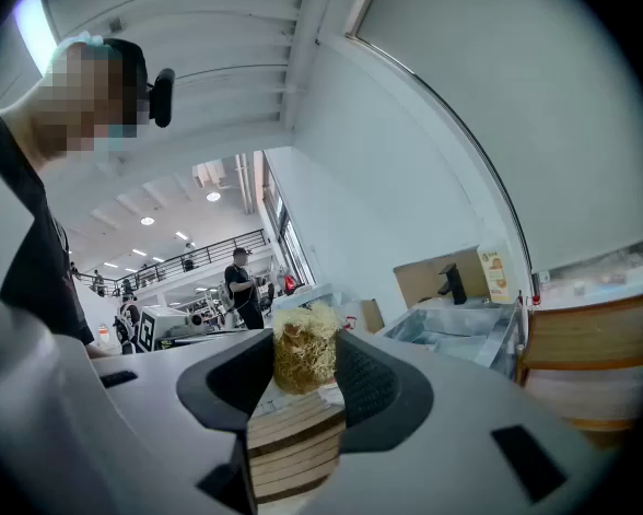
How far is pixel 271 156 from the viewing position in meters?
2.790

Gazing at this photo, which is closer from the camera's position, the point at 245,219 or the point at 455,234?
the point at 455,234

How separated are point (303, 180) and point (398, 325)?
185.3 centimetres

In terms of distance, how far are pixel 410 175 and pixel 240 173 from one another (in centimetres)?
510.3

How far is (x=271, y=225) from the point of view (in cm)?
583.1

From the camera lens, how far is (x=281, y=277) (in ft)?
16.897

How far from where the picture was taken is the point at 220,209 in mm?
5292

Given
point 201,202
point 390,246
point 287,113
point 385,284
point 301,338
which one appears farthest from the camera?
point 201,202

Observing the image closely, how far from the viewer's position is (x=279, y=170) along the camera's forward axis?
269.8cm

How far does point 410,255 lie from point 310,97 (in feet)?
5.315

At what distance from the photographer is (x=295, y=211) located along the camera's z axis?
100.63 inches

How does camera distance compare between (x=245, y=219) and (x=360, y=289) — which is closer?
(x=360, y=289)

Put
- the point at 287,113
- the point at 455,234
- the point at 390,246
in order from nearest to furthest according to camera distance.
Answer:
the point at 455,234
the point at 390,246
the point at 287,113

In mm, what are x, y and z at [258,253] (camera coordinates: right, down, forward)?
(-2425, -163, 6086)

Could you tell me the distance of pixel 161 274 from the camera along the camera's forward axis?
189.69 inches

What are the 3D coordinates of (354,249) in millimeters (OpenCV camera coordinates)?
(296, -67, 1451)

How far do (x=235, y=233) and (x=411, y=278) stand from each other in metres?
6.214

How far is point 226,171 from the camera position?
14.113 ft

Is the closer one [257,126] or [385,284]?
[385,284]

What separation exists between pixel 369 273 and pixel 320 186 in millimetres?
982

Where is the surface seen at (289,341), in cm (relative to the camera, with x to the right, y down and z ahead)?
(-1.9, 5.0, 9.1)

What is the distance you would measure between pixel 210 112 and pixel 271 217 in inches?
183.63

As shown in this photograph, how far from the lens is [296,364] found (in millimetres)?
91
